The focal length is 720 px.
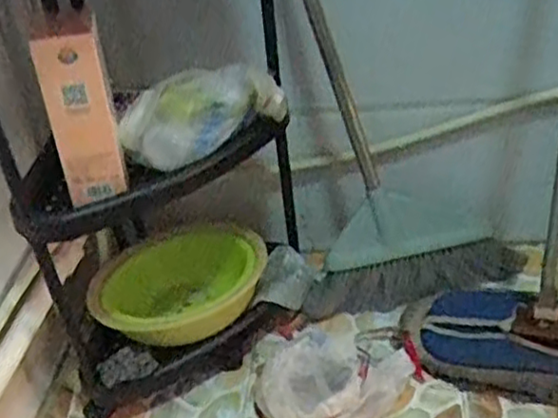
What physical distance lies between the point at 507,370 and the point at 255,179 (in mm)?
416

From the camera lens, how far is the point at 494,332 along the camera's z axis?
0.943 metres

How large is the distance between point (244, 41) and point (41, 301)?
416 millimetres

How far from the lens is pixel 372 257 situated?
1077 mm

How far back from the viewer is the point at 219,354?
3.292 ft

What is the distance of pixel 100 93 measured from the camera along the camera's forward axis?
726 millimetres

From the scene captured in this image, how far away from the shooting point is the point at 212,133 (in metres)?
0.806

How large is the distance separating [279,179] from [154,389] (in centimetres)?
33.8

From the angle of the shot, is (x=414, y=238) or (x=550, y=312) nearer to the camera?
(x=550, y=312)

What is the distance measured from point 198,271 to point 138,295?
11.9 cm

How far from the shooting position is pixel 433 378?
3.086ft

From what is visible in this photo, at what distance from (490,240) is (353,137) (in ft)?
0.855

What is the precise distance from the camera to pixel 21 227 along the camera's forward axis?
2.587ft

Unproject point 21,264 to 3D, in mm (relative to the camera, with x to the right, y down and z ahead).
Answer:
(-318, 69, 904)

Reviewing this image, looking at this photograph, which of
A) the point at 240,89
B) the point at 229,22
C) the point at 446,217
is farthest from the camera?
the point at 446,217

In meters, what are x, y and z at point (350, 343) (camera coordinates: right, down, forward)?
(0.094, 0.177, 0.945)

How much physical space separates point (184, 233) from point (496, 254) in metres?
0.448

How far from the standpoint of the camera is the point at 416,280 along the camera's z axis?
1.022 meters

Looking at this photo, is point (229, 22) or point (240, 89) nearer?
point (240, 89)

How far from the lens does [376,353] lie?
0.980 meters

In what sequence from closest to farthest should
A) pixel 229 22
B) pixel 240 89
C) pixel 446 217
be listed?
pixel 240 89, pixel 229 22, pixel 446 217

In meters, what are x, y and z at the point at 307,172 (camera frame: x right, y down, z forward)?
(0.042, -0.053, 1.045)

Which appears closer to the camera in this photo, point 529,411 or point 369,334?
point 529,411
